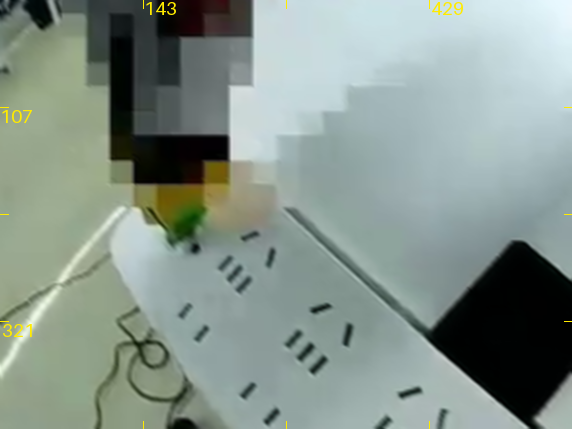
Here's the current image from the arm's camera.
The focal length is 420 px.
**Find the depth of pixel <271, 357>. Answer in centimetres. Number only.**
13.8

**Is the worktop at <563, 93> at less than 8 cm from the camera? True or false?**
False.

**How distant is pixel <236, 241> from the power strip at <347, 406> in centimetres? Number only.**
7.5

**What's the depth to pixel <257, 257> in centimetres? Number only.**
15.6

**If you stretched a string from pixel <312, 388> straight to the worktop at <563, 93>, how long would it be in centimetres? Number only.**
18.8

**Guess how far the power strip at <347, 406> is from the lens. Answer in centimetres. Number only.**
12.2

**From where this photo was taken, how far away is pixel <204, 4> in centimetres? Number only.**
8.2

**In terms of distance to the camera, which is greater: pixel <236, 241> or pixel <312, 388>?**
pixel <236, 241>

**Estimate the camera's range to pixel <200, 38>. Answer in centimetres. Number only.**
8.8

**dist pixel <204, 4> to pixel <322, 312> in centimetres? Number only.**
10.3

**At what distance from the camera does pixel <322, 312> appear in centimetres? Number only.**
13.8

